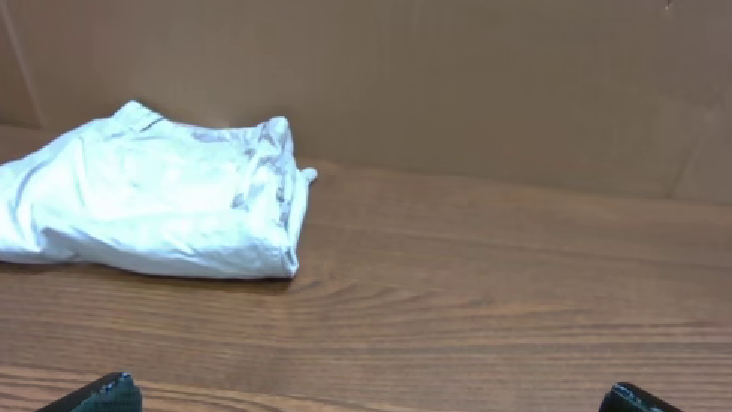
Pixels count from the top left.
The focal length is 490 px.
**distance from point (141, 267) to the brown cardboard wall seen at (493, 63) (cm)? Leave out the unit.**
41.9

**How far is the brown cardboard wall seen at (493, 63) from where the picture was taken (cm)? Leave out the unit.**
55.1

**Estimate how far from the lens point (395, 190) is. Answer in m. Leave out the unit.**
0.569

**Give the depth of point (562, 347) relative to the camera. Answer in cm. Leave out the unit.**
35.7

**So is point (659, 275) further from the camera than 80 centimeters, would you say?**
no

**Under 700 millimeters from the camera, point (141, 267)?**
yes

